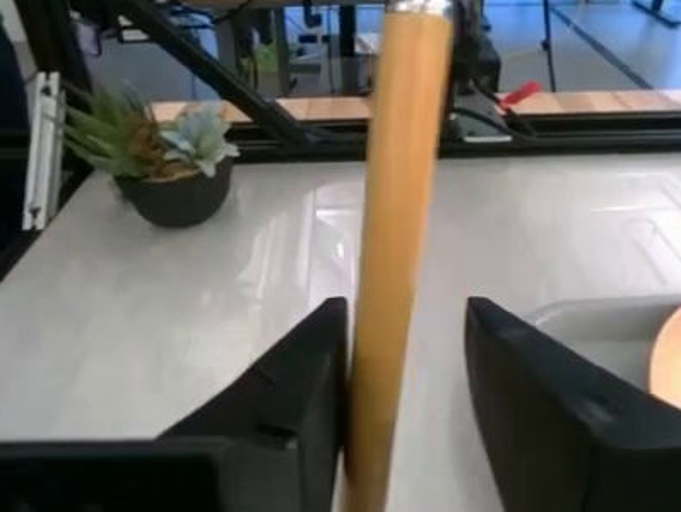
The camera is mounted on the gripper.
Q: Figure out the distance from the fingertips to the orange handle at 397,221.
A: 35 mm
